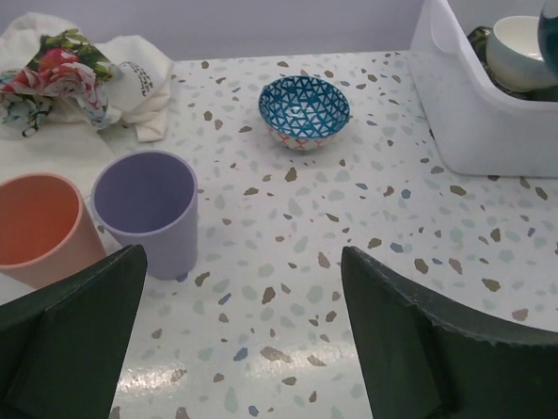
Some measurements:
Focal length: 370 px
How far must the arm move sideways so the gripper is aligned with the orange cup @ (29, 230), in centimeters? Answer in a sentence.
Seen from the wrist camera, the orange cup @ (29, 230) is offset from the fingertips by 20.7 cm to the left.
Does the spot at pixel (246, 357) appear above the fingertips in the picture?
No.
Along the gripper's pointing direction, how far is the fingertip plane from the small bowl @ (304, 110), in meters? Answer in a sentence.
The fingertips would come level with the small bowl @ (304, 110) after a forward move of 0.356 m.
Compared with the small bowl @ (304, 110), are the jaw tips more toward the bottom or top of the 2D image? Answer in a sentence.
The jaw tips are closer to the bottom edge than the small bowl @ (304, 110).
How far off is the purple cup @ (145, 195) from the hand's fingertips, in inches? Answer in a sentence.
The purple cup @ (145, 195) sits 9.4 in from the gripper's fingertips.
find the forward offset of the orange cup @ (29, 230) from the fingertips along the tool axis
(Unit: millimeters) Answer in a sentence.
The approach-axis offset between the TCP and the orange cup @ (29, 230) is 122 mm.
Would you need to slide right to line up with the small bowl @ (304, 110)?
yes
